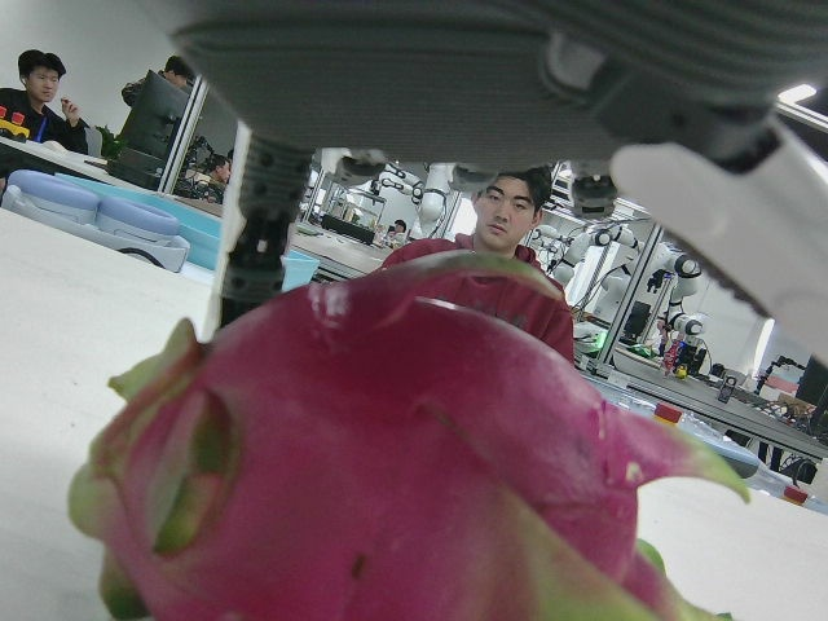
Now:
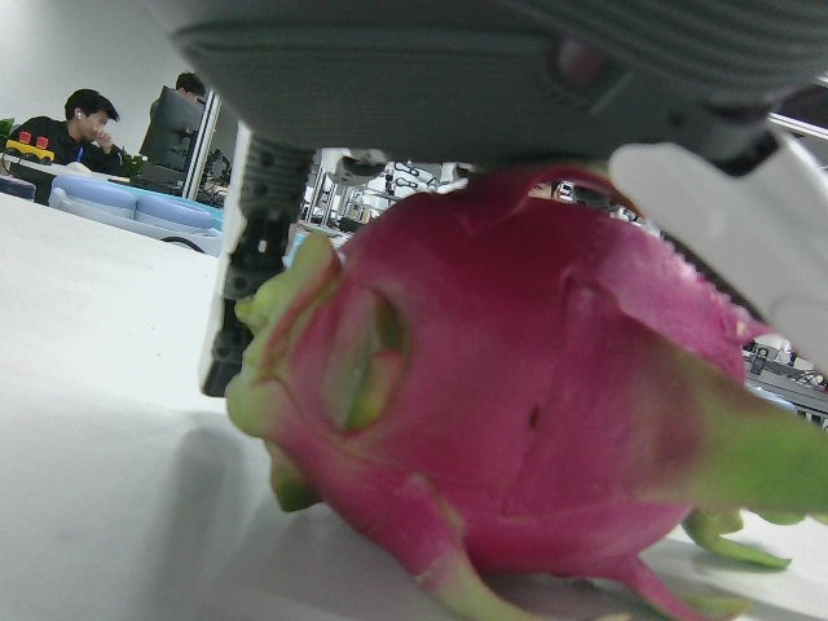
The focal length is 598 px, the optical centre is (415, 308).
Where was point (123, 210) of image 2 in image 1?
[83, 211]
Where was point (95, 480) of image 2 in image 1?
out of view
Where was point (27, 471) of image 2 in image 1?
out of view
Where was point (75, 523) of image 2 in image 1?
out of view
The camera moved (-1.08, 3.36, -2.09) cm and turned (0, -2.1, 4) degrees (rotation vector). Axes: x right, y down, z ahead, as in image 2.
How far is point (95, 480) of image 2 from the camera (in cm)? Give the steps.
Same point in image 1: out of view, so can't triangulate
Depth ≈ 14.8 cm
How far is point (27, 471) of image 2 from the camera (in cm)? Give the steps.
Same point in image 1: out of view, so can't triangulate
Depth ≈ 14.3 cm
